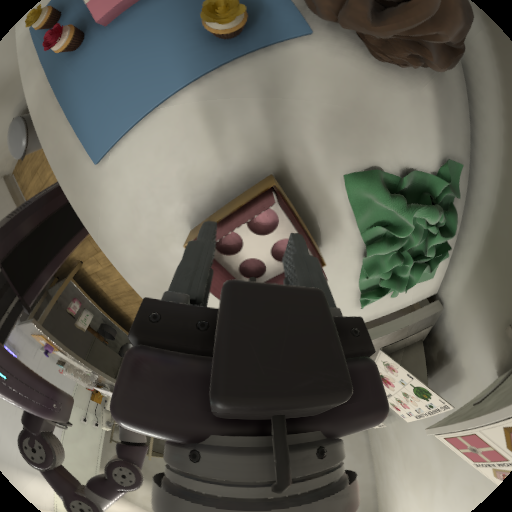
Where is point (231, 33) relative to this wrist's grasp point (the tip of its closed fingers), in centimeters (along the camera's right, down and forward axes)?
(-2.0, -20.2, -5.2)

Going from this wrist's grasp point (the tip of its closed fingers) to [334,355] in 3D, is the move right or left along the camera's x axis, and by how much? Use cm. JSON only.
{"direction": "right", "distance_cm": 2.2}

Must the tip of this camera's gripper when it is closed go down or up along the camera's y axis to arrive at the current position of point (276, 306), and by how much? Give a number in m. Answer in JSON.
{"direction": "down", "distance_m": 0.024}

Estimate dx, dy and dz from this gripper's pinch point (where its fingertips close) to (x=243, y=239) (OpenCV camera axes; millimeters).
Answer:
(-13, -11, 107)

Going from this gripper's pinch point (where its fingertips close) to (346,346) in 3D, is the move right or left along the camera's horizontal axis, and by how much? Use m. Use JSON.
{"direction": "right", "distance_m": 0.038}

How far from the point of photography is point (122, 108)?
157 mm

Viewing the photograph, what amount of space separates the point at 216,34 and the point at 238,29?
0.074 ft

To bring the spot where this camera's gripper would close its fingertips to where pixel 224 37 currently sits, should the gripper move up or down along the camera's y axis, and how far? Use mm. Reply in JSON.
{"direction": "up", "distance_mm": 210}

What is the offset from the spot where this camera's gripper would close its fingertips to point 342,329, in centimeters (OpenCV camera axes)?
(3.9, 4.1, -8.4)

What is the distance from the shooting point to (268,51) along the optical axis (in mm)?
137

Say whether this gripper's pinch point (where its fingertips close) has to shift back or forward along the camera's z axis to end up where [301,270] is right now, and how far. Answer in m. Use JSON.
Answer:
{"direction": "back", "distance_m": 0.040}

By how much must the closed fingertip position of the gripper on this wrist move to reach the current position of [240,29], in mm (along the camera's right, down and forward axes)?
(-12, -210, -52)

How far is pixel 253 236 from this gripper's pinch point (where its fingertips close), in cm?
10.5

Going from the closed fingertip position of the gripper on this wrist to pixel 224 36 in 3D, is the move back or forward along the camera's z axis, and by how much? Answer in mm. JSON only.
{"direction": "back", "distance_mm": 46}

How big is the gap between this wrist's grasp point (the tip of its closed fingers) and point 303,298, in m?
0.107

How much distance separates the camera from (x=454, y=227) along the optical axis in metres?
0.223

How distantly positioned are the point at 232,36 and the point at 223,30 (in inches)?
1.03

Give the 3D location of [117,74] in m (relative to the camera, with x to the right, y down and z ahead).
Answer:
(-0.165, -0.216, 0.127)

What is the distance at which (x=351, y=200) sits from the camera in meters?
0.249
